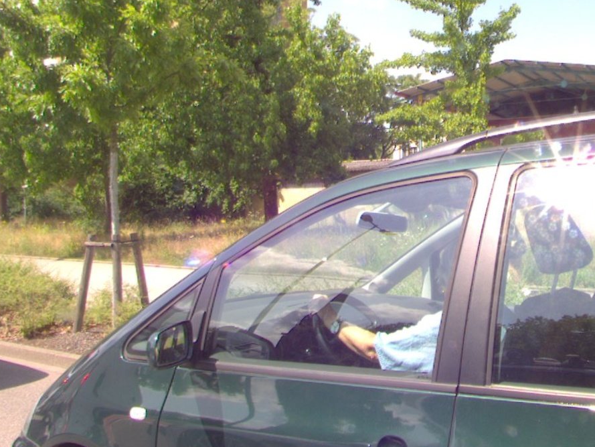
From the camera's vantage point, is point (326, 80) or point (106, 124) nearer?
point (106, 124)

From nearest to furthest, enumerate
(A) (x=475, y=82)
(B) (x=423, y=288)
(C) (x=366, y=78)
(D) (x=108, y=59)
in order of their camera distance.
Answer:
1. (B) (x=423, y=288)
2. (D) (x=108, y=59)
3. (A) (x=475, y=82)
4. (C) (x=366, y=78)

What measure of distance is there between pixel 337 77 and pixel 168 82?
9.07m

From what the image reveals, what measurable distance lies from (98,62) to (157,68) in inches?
27.4

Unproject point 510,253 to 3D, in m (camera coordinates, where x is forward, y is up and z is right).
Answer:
(1.52, -0.07, 0.51)

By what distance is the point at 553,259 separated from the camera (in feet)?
5.32

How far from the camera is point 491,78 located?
15.8m

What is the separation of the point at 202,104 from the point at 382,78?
5.72 metres

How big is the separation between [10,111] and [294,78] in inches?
308

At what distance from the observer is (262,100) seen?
64.5 ft

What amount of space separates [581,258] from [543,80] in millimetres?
49522

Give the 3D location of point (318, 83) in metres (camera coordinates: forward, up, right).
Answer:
(17.39, 3.53, 0.59)

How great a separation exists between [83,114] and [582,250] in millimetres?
7242

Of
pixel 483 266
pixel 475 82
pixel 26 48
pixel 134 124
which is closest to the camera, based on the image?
pixel 483 266

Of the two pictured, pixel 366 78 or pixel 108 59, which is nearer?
pixel 108 59

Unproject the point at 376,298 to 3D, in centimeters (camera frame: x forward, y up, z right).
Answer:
(342, -38, 42)

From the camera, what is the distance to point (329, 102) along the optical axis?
22730 mm

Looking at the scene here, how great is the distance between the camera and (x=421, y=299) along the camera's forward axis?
3408 mm

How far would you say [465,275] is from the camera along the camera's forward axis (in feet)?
6.65

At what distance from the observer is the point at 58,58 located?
7.85 m

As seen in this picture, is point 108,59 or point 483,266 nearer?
point 483,266

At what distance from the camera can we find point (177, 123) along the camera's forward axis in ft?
70.8

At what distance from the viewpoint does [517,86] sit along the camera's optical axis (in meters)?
47.3
